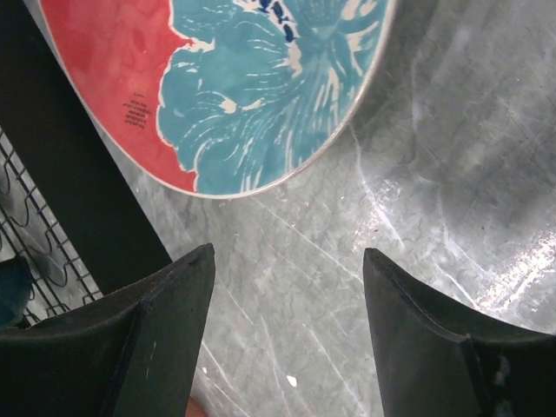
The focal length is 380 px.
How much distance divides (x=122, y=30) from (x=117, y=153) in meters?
0.096

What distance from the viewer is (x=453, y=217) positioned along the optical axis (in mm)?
158

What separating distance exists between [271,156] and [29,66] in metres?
0.171

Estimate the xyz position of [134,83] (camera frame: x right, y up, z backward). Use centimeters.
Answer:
(-8.3, 7.2, -22.3)

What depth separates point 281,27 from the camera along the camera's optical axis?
0.522 ft

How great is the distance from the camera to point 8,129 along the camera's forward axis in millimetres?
216

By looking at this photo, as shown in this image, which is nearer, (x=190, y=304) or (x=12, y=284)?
(x=190, y=304)

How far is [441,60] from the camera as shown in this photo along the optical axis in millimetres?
138

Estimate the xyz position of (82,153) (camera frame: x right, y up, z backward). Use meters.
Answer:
(-0.122, 0.034, -0.242)

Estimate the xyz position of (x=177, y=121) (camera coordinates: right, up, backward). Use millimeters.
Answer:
(-56, 49, -214)

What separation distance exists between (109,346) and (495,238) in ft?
0.479

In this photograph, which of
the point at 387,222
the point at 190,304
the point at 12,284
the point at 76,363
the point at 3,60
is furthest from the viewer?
the point at 12,284

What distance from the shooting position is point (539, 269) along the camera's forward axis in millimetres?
145

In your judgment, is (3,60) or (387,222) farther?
(3,60)

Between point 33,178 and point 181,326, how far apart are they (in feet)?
0.531

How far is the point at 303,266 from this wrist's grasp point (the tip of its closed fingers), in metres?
0.075

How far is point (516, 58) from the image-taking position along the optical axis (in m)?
0.124

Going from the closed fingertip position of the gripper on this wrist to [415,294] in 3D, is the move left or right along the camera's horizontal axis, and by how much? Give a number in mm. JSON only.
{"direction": "right", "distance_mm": 30}

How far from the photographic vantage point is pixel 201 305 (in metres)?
0.131

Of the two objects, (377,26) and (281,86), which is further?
(281,86)

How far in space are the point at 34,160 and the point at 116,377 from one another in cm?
19.2

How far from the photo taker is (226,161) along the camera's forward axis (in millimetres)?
197

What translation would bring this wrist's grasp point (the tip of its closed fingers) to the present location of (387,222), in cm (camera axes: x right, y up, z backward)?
(4.9, 1.1, -2.8)

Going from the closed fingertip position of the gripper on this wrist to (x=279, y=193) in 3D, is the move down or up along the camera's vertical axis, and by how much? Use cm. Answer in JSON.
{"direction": "up", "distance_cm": 2.6}

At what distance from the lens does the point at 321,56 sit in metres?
0.149

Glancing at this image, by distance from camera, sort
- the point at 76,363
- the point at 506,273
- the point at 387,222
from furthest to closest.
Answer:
1. the point at 387,222
2. the point at 506,273
3. the point at 76,363

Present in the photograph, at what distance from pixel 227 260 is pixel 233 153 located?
0.307 feet
